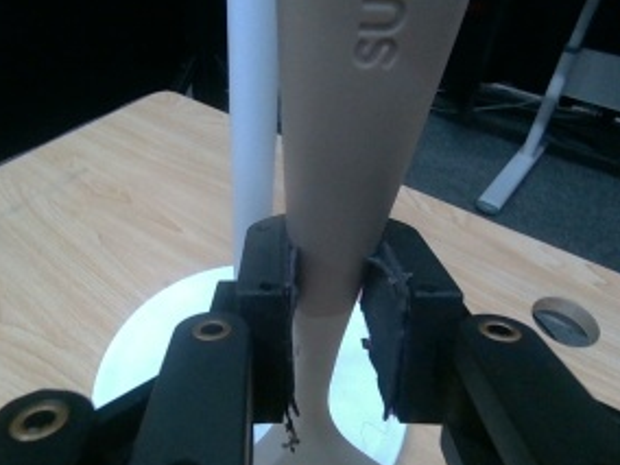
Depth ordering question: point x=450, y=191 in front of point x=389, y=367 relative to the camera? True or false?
false

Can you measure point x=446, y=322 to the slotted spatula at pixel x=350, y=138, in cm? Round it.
~3 cm

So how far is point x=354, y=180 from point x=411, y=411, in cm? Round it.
~4 cm

